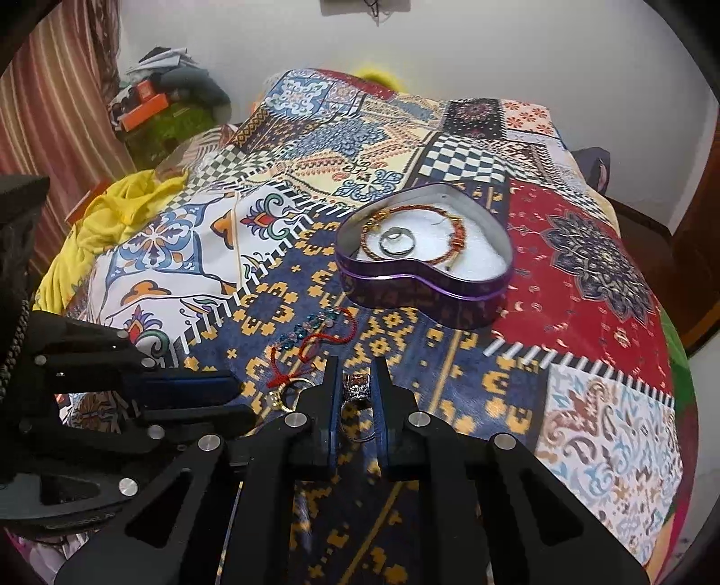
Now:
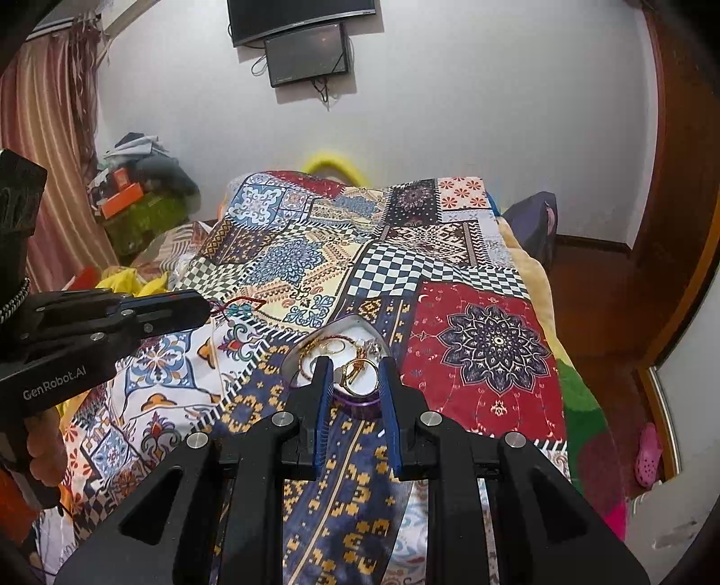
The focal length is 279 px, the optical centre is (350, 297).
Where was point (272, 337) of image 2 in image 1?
[316, 212]
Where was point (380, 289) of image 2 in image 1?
[460, 174]
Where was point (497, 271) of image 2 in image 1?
[576, 195]
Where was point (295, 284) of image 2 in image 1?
[350, 157]
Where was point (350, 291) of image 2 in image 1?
[422, 171]
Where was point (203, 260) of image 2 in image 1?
[231, 147]
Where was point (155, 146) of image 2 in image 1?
[184, 58]
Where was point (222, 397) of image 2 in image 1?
[238, 287]
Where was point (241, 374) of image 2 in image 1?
[269, 255]
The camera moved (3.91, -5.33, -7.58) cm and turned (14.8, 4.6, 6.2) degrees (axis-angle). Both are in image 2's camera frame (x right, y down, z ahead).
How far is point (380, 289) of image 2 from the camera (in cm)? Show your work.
Match in image 1: (460, 174)
Lens distortion: too large to triangulate
Depth ~ 34.3 cm
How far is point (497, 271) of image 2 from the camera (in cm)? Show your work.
Match in image 1: (576, 195)
Lens distortion: too large to triangulate
Depth ~ 39.3 cm
